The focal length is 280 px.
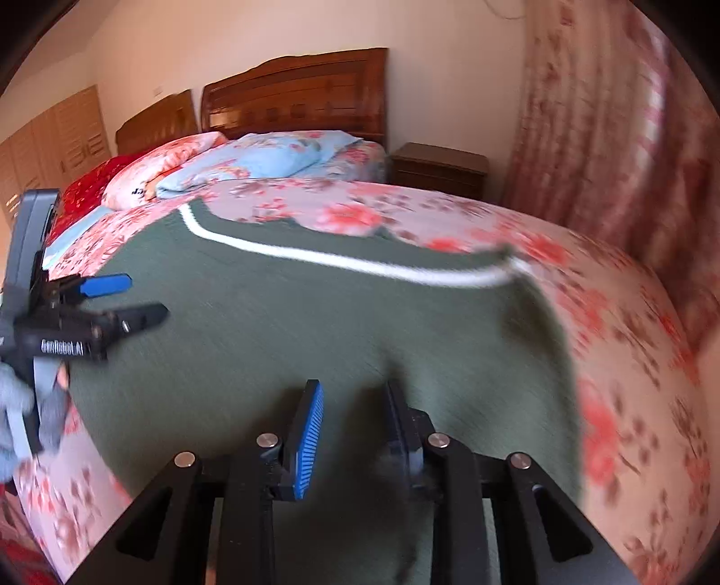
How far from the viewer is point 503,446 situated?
0.345 feet

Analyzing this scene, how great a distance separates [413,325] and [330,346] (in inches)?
1.97

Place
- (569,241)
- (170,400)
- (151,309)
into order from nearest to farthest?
1. (170,400)
2. (151,309)
3. (569,241)

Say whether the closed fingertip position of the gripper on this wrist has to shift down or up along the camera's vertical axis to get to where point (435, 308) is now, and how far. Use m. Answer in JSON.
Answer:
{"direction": "up", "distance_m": 0.040}

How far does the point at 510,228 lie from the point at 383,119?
1.412 metres

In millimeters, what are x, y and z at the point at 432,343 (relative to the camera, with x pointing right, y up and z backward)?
(43, -17, -151)

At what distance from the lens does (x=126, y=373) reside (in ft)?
0.443

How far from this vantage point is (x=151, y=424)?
115mm

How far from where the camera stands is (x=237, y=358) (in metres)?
0.148

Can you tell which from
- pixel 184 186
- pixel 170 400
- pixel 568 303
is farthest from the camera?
pixel 184 186

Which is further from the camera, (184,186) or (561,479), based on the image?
(184,186)

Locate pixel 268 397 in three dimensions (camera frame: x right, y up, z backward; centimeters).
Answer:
(-4.4, -4.3, -13.1)

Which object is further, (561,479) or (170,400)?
(170,400)

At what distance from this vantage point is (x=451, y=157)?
1207 mm

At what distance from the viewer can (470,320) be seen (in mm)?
161

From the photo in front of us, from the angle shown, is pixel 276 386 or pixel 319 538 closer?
pixel 319 538

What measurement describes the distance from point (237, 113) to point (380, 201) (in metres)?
1.945

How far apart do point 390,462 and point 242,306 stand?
0.136 m

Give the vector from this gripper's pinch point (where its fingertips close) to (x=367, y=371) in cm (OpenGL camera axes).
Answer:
(0.5, 0.7, -1.1)

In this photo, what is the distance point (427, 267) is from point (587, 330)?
157 mm

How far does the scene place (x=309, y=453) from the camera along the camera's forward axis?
8.3cm

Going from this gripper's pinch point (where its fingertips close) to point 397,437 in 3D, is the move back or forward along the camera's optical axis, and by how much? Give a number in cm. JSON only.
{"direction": "back", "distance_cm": 4.6}

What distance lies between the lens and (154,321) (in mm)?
164

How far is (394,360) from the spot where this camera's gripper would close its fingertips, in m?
0.027

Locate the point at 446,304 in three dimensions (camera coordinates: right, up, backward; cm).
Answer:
(5.8, 0.6, -17.0)

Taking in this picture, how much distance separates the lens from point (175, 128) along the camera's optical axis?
1677 millimetres

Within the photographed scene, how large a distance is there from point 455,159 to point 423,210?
1.191 meters
